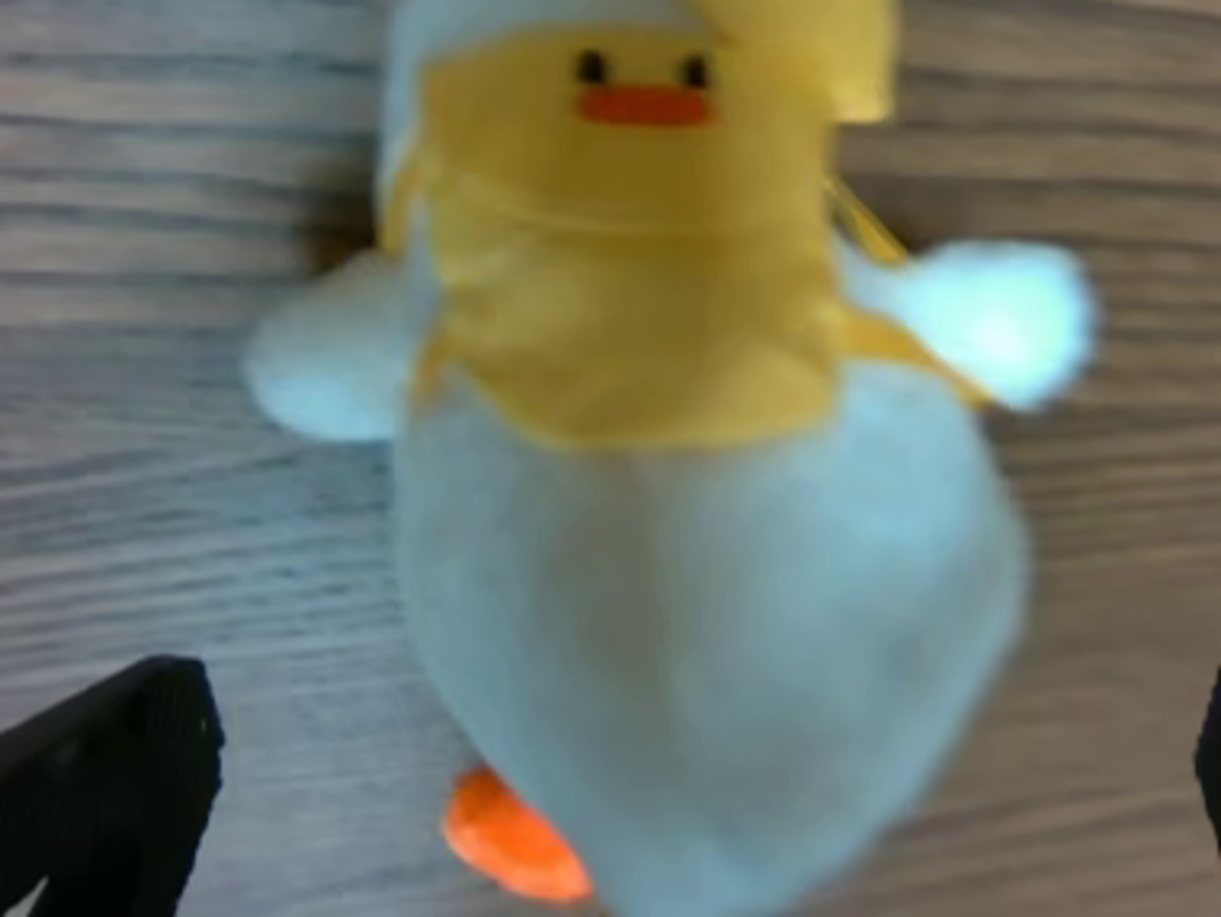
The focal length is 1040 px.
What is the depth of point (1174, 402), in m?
0.182
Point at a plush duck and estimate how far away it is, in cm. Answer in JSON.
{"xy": [671, 376], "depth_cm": 9.7}
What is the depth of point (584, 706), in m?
0.098
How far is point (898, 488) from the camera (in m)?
0.104
